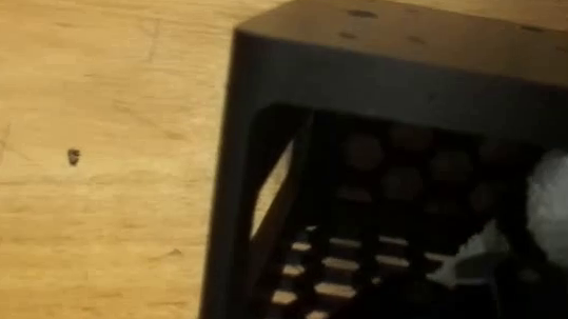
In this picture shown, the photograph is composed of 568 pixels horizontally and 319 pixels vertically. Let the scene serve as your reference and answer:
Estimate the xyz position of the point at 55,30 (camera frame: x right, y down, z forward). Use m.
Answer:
(-0.073, -0.042, 0.267)

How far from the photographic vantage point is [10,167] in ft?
0.922

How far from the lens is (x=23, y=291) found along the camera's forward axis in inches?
11.49

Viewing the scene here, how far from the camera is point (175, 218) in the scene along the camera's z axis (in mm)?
277

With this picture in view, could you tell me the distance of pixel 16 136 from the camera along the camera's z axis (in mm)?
278

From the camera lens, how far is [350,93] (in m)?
0.137

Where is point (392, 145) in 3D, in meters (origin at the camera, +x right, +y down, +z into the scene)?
(0.034, -0.004, 0.238)

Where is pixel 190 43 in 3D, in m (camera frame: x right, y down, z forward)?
(-0.030, -0.038, 0.261)

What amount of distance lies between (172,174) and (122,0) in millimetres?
59

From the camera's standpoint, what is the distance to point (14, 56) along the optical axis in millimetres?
271

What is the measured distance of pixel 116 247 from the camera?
283 millimetres

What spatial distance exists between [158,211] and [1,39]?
0.075 m

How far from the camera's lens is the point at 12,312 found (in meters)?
0.295

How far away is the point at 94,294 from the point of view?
288 mm

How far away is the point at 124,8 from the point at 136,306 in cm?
10.4
